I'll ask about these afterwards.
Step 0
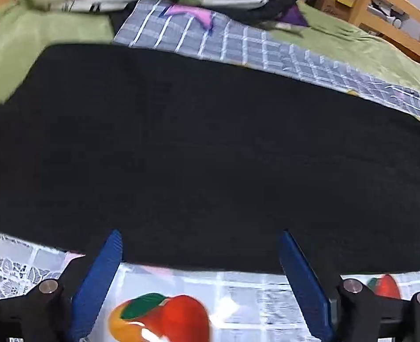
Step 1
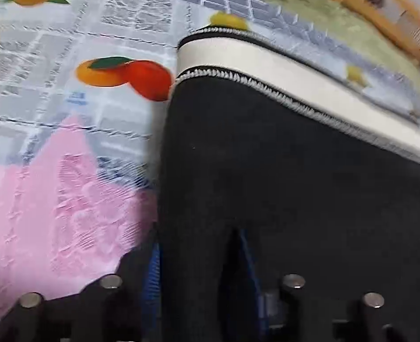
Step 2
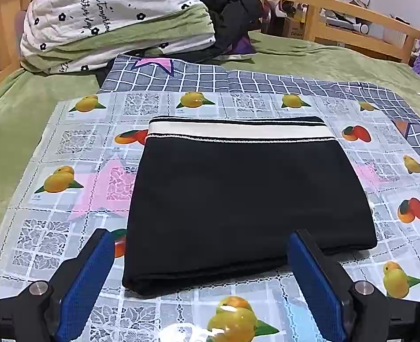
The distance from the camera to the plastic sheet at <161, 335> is 24.5cm.
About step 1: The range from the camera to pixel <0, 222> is 11.2cm.
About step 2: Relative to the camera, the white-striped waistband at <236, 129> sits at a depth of 44.4cm.
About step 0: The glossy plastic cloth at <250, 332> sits 20.5cm from the camera.
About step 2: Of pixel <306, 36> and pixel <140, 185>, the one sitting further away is pixel <306, 36>.
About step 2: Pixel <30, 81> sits 69.6cm from the camera.
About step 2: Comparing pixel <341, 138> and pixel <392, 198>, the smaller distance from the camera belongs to pixel <392, 198>.
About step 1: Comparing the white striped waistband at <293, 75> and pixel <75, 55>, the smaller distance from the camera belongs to the white striped waistband at <293, 75>.
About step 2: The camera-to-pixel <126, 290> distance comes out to 28.1cm.
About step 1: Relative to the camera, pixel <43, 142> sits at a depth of 14.8cm.
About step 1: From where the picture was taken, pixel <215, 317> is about 10.1cm away.
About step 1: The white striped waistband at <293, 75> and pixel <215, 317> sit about 14.8cm from each other.
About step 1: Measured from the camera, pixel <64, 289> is 11.0cm away.
